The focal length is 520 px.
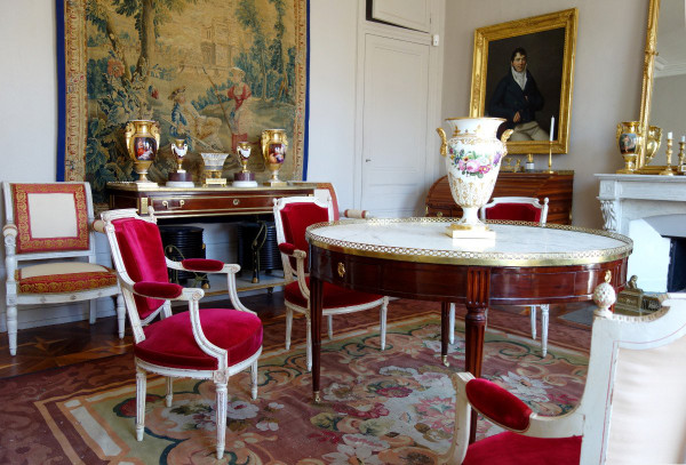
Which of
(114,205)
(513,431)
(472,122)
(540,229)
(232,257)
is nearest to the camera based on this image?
(513,431)

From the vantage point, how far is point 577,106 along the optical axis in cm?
466

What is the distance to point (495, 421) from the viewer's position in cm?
105

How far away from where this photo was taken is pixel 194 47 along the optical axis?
4.06 m

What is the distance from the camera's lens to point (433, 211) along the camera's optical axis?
5.11 metres

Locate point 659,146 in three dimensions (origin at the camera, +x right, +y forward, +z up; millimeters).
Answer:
(2489, 4121, 675)

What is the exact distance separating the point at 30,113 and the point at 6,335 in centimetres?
147

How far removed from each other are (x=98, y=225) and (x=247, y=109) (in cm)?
167

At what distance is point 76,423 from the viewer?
2229 millimetres

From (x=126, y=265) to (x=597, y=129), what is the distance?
4060mm

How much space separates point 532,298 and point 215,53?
3.41 m

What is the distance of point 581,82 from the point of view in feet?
15.2

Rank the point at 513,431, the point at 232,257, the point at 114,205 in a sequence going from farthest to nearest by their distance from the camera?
the point at 232,257
the point at 114,205
the point at 513,431

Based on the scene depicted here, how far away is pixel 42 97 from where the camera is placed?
351 cm

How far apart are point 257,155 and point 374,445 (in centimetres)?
297

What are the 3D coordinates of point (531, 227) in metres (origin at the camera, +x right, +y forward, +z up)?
(0.92, 2.56, 0.02)

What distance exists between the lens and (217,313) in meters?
2.27

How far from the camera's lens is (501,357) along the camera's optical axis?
3113mm

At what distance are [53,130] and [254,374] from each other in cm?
234

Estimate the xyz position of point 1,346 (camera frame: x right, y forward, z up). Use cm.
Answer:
(-207, 318, -69)

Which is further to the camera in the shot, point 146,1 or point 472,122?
point 146,1

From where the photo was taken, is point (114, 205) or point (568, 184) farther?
point (568, 184)

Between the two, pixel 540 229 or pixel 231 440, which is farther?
pixel 540 229
